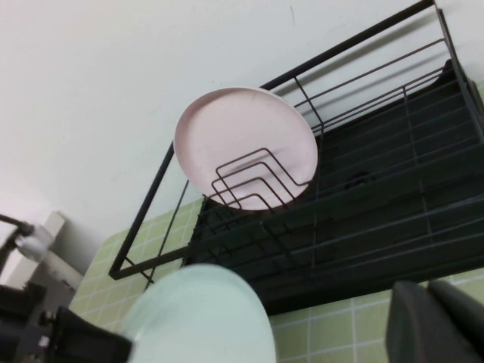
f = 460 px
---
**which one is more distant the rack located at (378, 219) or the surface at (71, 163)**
Looks like the surface at (71, 163).

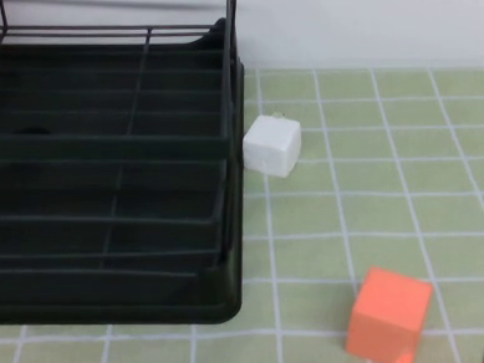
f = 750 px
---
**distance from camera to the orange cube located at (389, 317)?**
Maybe 418 millimetres.

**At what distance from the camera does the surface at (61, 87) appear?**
Looks like 619 millimetres.

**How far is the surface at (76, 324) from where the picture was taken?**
Estimated at 451 millimetres.

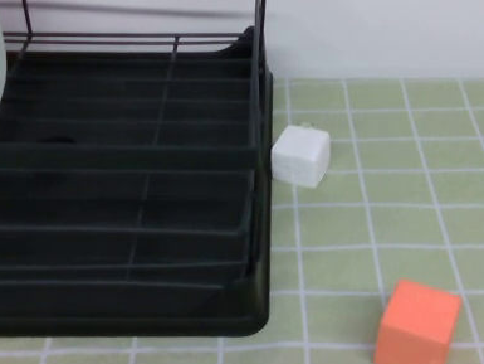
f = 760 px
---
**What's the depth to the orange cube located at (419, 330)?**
It's roughly 413 millimetres from the lens.

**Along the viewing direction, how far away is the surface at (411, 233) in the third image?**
Close to 528 millimetres.

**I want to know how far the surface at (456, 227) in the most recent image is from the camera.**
Depth: 534 millimetres.

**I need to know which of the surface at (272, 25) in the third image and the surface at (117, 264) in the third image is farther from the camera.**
The surface at (272, 25) in the third image sits farther back.

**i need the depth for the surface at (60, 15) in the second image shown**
674 millimetres from the camera.

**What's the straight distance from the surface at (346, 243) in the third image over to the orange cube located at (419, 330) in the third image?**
approx 116 millimetres

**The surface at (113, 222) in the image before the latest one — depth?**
Somewhere near 455 millimetres.

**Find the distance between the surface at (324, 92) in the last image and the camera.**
It's about 665 millimetres away.

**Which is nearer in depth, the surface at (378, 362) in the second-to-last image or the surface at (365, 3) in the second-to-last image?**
The surface at (378, 362) in the second-to-last image is nearer the lens.

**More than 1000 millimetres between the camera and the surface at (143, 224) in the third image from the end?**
no

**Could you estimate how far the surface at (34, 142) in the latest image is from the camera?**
Depth: 575 millimetres.

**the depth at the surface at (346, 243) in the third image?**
About 519 millimetres.

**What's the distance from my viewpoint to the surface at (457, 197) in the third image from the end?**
Looks like 480 millimetres.

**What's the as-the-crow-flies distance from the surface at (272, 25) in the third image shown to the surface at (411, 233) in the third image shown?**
Best guess: 246 millimetres.

